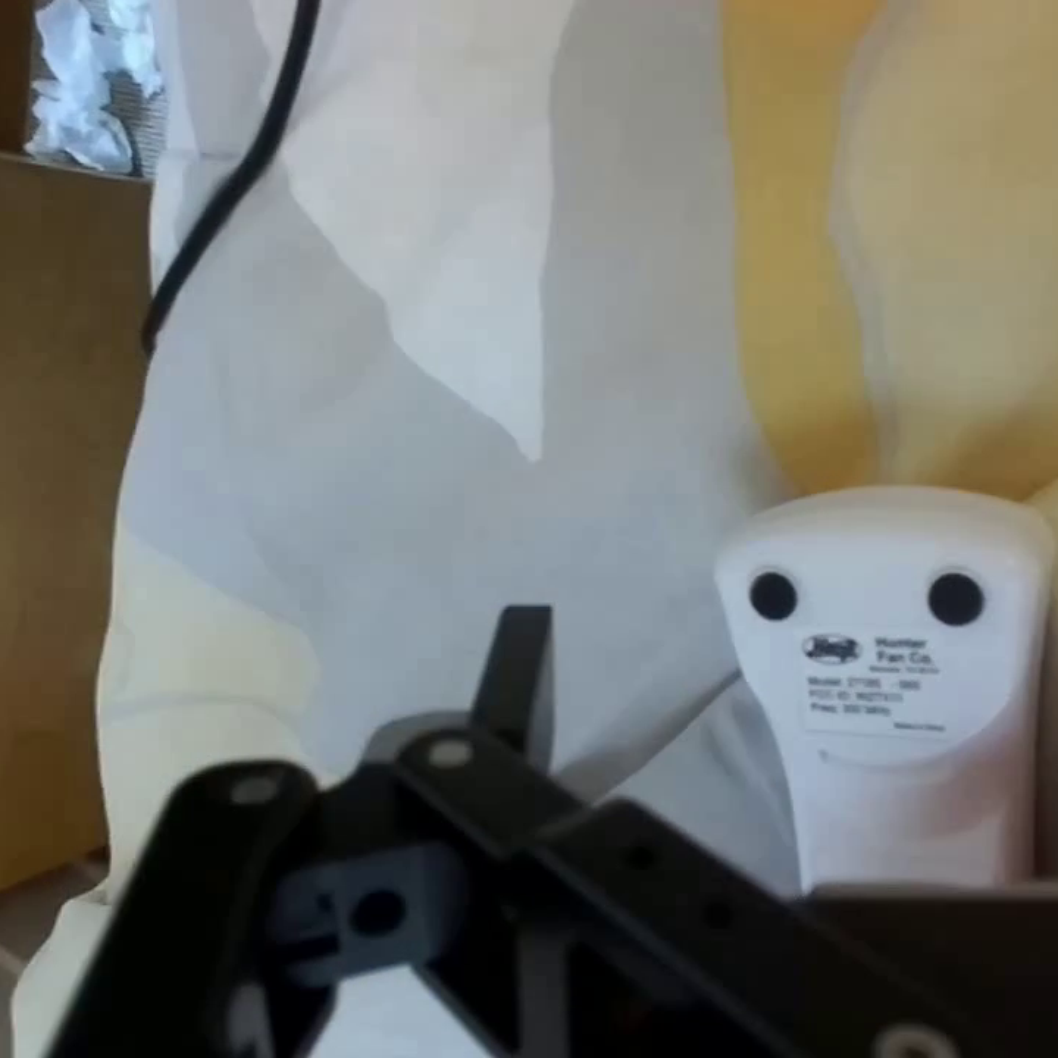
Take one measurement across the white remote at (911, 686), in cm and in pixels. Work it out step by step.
True span ≈ 5.3 cm
Edges: (753, 692), (1035, 683)
Span in pixels = √((1035 − 753)² + (692 − 683)²) = 282 px
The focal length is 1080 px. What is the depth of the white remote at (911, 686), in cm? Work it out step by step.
Depth = focal length × true span ÷ span in pixels = 1080 × 5.3 ÷ 282 = 20.3 cm
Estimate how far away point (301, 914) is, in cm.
10.3
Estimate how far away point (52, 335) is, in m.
1.134
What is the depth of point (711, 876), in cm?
8.9
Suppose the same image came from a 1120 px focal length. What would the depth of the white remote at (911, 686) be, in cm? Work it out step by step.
Depth = focal length × true span ÷ span in pixels = 1120 × 5.3 ÷ 282 = 21.0 cm
